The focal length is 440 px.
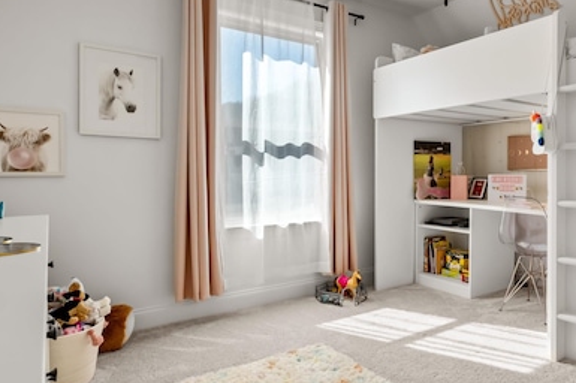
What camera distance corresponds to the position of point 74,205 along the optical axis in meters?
3.02

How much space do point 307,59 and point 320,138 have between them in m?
0.67

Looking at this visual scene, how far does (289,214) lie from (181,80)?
51.5 inches

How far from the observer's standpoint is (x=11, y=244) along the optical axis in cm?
145

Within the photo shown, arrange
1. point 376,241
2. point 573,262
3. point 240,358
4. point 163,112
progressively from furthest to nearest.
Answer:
point 376,241
point 163,112
point 240,358
point 573,262

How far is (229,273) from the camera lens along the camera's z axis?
3.47 metres

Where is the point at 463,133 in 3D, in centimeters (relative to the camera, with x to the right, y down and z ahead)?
(183, -60, 429)

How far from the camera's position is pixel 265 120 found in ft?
11.4

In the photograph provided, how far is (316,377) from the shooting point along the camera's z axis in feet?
7.70

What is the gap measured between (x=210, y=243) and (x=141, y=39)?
1.48m

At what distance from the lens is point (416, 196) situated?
400 centimetres

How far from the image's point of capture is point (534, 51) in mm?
2387

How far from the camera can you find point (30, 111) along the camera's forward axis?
2873 millimetres

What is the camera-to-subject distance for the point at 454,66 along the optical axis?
298 cm

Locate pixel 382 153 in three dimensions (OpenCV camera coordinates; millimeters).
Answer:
(858, -345, 3836)

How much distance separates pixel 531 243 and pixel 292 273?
1898 mm

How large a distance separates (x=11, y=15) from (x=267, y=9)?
162 cm

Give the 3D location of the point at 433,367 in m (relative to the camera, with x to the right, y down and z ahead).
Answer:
(0.80, 0.96, 2.38)

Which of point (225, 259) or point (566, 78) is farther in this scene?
point (225, 259)

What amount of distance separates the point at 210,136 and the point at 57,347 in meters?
1.53

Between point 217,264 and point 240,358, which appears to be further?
point 217,264

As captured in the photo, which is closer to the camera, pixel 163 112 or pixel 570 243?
pixel 570 243

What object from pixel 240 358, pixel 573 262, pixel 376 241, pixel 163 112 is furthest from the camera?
pixel 376 241
